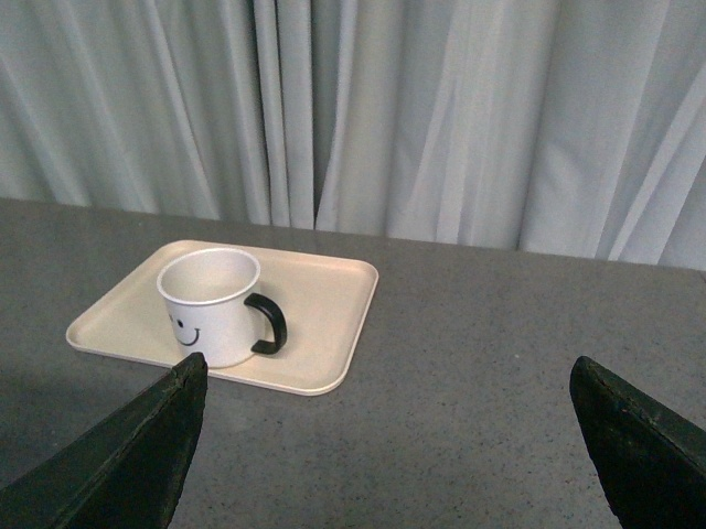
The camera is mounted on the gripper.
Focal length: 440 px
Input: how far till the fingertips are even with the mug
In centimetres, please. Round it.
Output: 31 cm
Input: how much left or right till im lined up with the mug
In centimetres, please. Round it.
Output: 16 cm left
